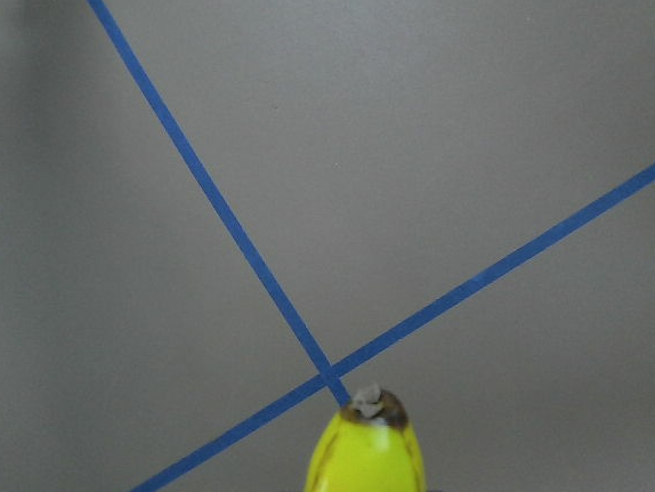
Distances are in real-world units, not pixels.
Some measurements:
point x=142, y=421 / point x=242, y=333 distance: 9.9 centimetres
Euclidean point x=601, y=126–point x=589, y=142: 1.4 centimetres
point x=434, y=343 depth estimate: 37.5 centimetres
